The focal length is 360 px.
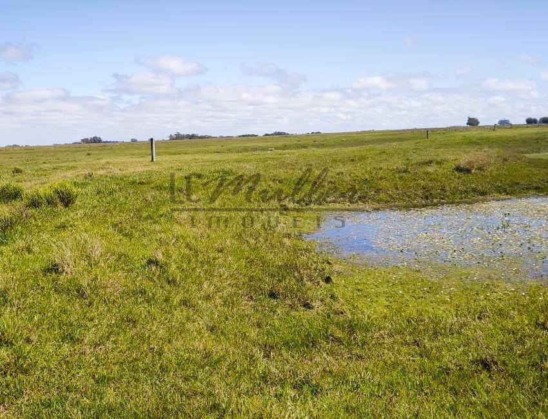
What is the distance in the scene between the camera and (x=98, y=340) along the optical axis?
7609 millimetres

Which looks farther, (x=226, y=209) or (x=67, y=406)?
(x=226, y=209)

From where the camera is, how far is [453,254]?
14.4 meters

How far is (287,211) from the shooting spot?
79.0 feet

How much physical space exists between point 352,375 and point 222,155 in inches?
2072

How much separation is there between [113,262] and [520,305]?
1151cm

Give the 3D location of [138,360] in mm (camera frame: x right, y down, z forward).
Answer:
(-2682, 3002, 7199)

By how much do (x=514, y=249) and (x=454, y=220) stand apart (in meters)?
5.62

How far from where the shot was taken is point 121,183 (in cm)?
2486

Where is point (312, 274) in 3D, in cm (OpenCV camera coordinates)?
(131, 221, 1238)

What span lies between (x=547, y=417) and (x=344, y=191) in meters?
23.3

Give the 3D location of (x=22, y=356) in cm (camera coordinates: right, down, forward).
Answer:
(-470, 276, 679)

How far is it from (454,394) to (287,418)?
9.95 feet

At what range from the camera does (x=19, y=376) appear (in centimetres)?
640

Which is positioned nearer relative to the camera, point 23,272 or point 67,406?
point 67,406

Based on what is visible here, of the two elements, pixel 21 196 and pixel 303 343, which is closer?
pixel 303 343

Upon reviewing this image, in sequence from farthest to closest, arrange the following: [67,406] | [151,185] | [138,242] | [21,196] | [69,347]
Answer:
[151,185] > [21,196] > [138,242] > [69,347] > [67,406]

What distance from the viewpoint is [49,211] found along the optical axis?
15.3 metres

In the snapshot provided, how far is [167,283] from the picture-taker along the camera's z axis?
413 inches

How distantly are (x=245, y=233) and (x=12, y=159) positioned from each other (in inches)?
2450

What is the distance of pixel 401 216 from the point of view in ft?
71.6

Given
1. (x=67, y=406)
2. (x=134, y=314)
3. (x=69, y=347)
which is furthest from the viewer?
(x=134, y=314)

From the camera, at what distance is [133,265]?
36.6 feet
